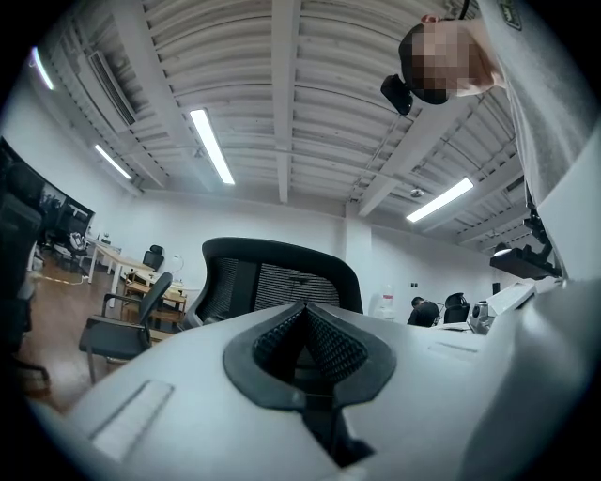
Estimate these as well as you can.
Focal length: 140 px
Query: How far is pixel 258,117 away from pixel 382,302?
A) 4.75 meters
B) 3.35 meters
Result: B
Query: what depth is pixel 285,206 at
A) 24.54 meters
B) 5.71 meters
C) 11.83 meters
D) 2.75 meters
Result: D
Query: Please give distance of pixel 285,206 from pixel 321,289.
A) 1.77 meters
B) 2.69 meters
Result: B
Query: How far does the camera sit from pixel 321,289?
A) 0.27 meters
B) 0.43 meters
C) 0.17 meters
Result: C
